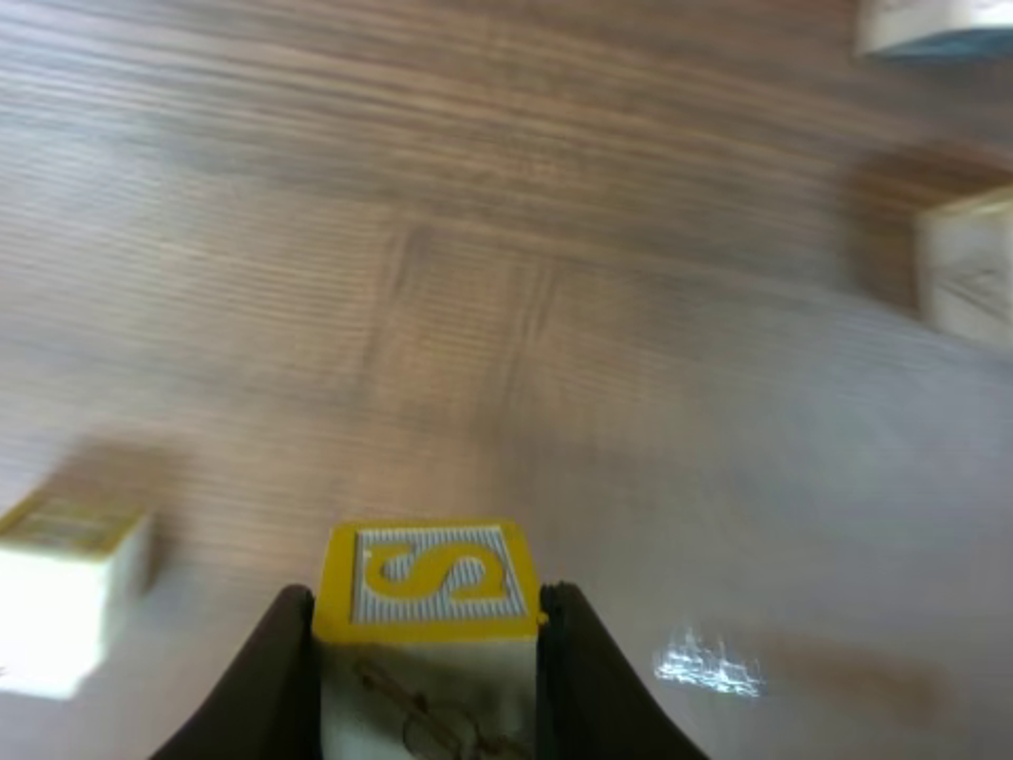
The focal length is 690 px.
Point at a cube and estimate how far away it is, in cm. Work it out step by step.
Location: (43, 581)
Endpoints: (30, 693), (54, 496)
Apparent size = √((54 − 30)² + (693 − 496)²) = 198 px
Real size ≈ 4.5 cm
Distance from the camera = focal length × real size / apparent size = 690 × 4.5 / 198 = 15.7 cm
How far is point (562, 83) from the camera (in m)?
0.147
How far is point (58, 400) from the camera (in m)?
0.162
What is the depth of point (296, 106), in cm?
14.6
